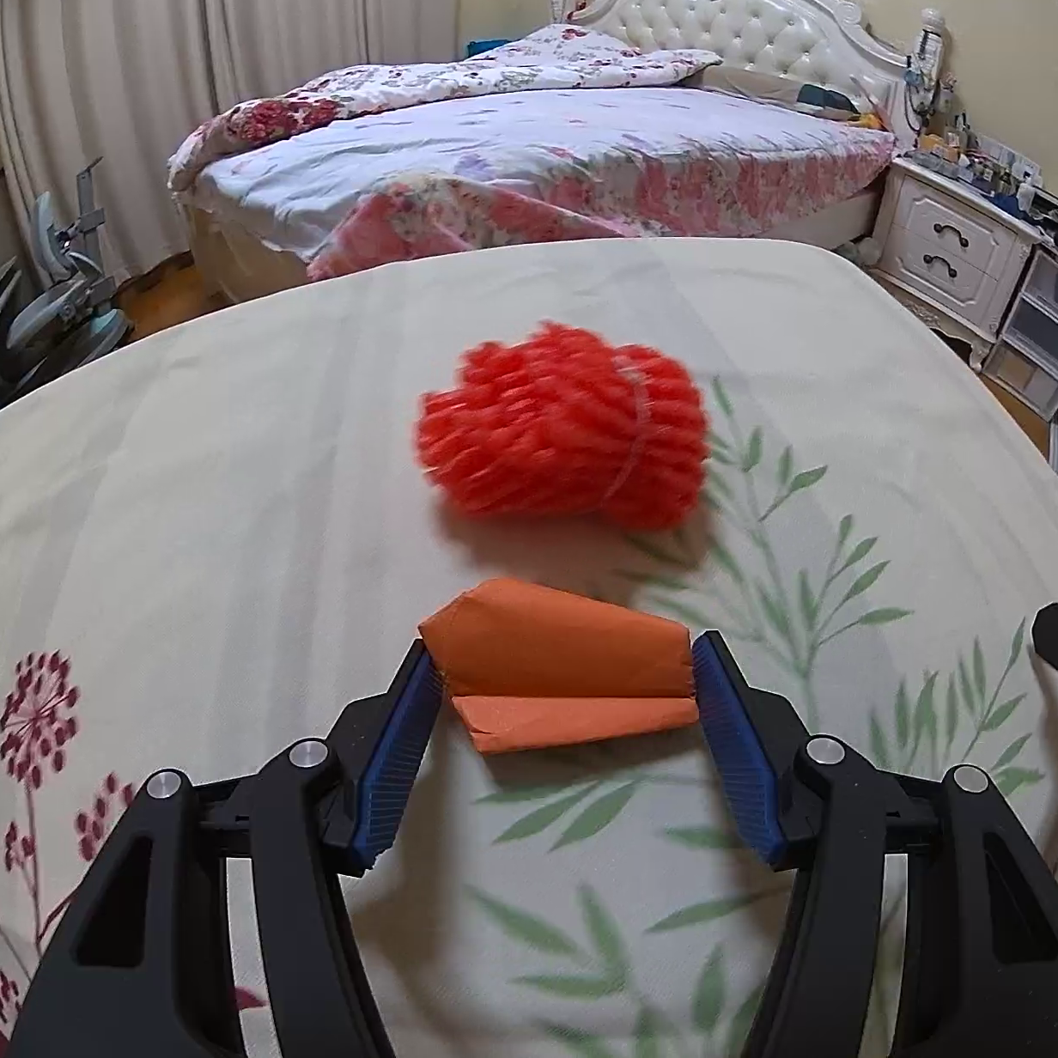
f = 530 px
Jaw opening for the folded orange paper? In cm, please. Just the number.
Answer: 3.4
Please tell me whether the floral tablecloth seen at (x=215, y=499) or the folded orange paper is farther from the camera.
Answer: floral tablecloth
Roughly how long would you say the folded orange paper is? In cm, please. Just the number.
Answer: 5.4
